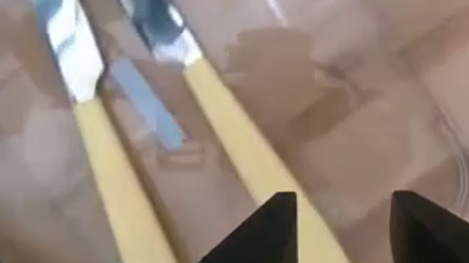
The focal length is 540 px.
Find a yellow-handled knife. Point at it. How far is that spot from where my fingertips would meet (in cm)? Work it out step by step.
Where the fingertips would meet: pixel (342, 218), depth: about 11.0 cm
Yellow-handled knife: pixel (149, 262), depth: about 21.5 cm
Ahead = object depth - fingertip depth = 21.5 - 11.0 = 10.5 cm
Right of the fingertips: about -6.7 cm
Down from the fingertips: about 3.6 cm
Total distance = sqrt(ahead^2 + right^2 + down^2) = sqrt(10.5^2 + (-6.7)^2 + 3.6^2) = 13.0 cm
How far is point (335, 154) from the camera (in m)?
0.215
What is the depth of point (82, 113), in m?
0.209
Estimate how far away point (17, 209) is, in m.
0.215
